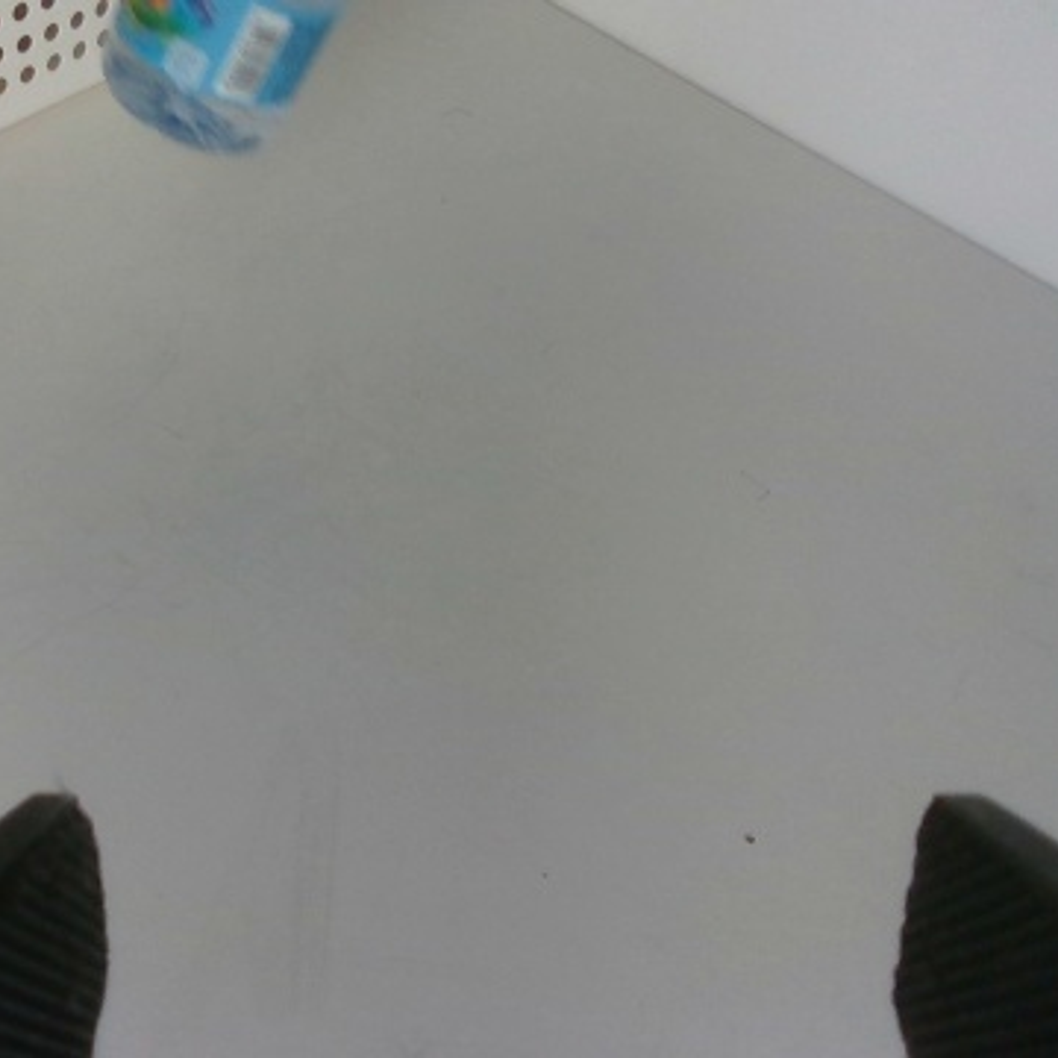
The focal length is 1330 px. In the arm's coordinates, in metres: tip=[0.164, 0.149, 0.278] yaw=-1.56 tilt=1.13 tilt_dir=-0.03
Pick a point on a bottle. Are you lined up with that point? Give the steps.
Bottle: at (216, 60)
Where the gripper would land, going straight down: below the picture
Offset right in the picture ≈ -0.069 m
Offset up in the picture ≈ 0.326 m
Picture right, in the arm's axes = (cos(yaw), sin(yaw)) = (cos(-1.56), sin(-1.56)) = (0.011, -1.000)
Picture up, in the arm's axes = (-sin(yaw), cos(yaw)) = (1.000, 0.011)
Move = offset right × picture right + offset up × picture up = -0.069 × (0.011, -1.000) + 0.326 × (1.000, 0.011) = (0.325, 0.073) m
Goal = tip + move = (0.164, 0.149) + (0.325, 0.073) = (0.489, 0.222) m
Distance to move = √(0.325² + 0.073²) = 0.333 m
Lined up (within 0.02 m)? 0.333 ≥ 0.02, so no
